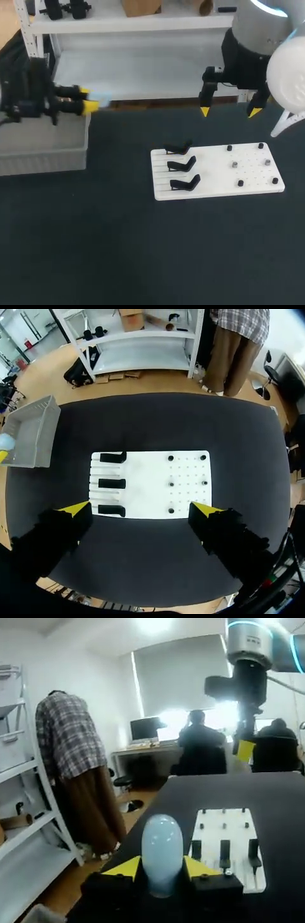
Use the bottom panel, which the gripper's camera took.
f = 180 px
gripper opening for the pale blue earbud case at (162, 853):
2.6 cm
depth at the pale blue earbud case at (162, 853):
10.1 cm
